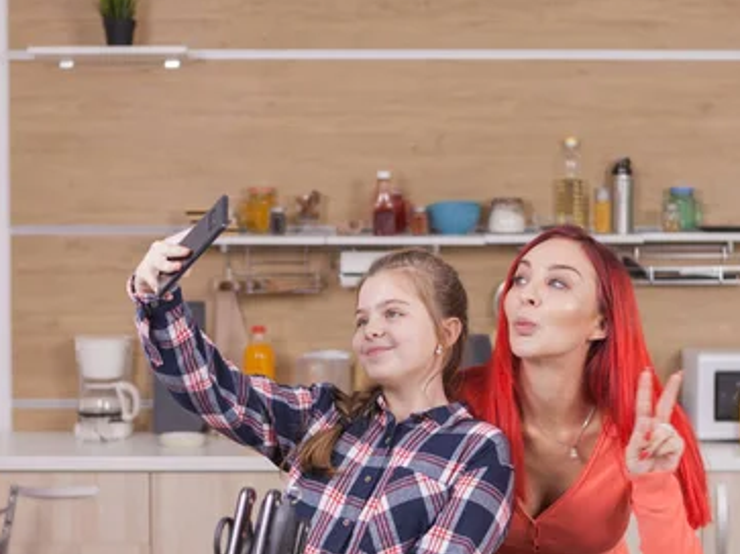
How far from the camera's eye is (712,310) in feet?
15.9

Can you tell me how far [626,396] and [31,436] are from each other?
249 cm

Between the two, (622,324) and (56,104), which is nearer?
(622,324)

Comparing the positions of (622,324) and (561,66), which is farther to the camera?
(561,66)

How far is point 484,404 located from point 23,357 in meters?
2.44

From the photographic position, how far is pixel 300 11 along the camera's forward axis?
189 inches

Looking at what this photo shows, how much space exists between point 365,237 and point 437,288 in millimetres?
1970

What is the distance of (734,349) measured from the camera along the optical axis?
478cm

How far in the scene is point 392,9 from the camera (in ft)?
15.8

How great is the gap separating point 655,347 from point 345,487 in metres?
2.38

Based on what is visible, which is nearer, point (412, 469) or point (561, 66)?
point (412, 469)

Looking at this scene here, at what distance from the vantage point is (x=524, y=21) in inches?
189

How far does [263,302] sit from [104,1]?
37.3 inches

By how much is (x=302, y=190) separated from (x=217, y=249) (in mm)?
297

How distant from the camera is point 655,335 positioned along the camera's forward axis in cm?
483

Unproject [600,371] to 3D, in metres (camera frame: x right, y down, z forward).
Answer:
(0.37, 0.15, 2.73)

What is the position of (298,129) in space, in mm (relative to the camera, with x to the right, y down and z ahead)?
(-202, -419, 4826)

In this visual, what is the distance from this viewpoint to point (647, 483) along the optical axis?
2478 mm

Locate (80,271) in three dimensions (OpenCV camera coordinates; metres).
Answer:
(-0.83, -0.01, 4.87)

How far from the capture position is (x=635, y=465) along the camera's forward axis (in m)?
2.41

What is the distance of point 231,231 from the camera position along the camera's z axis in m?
4.75
